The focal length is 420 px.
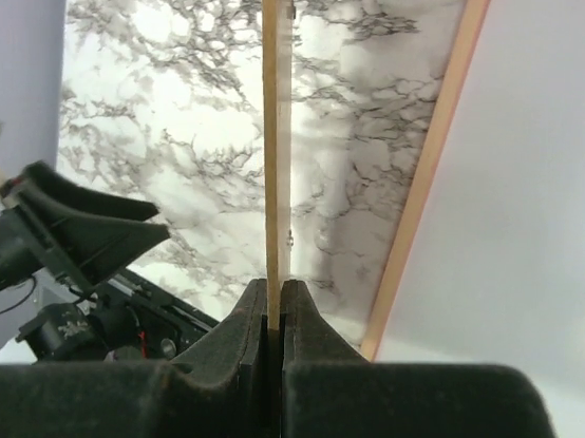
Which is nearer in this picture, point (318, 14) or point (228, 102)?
point (318, 14)

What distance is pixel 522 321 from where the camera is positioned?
1.159 ft

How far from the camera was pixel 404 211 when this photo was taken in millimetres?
395

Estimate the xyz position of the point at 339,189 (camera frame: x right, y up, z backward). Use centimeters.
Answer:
(4.9, 3.1, -43.2)

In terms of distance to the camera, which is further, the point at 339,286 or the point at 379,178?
the point at 339,286

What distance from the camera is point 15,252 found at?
13.54 inches

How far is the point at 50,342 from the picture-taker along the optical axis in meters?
0.506

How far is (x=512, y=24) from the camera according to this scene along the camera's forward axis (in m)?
0.336

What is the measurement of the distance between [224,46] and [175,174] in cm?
17.4

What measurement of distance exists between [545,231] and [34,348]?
57.4 centimetres

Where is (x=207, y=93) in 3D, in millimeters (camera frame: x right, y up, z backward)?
(-104, 154, -513)

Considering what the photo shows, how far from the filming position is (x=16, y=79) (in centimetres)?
66.3

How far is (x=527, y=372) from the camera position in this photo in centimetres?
35.5

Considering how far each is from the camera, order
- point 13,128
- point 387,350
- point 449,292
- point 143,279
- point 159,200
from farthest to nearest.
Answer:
point 13,128
point 143,279
point 159,200
point 387,350
point 449,292

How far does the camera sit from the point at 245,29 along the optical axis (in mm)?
473

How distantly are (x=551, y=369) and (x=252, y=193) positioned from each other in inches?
13.61

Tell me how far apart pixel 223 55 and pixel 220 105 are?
0.186 feet

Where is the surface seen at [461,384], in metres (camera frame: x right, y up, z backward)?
(0.013, -0.013, -0.032)

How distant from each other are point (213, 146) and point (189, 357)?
18.05 inches

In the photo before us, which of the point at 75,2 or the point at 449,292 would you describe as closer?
the point at 449,292

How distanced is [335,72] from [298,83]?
44 mm

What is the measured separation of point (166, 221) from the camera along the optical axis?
57.6cm

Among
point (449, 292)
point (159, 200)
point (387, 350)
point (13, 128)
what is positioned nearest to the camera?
point (449, 292)
